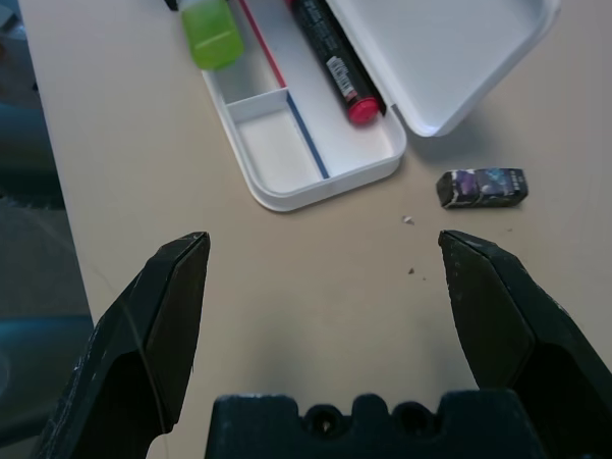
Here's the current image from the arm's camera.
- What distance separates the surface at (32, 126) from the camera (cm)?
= 42.2
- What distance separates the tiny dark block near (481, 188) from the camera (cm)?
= 20.9
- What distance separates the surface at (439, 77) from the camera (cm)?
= 19.9
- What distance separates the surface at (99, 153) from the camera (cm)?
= 21.4
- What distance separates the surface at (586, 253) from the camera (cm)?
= 20.9
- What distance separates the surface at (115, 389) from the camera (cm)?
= 7.2
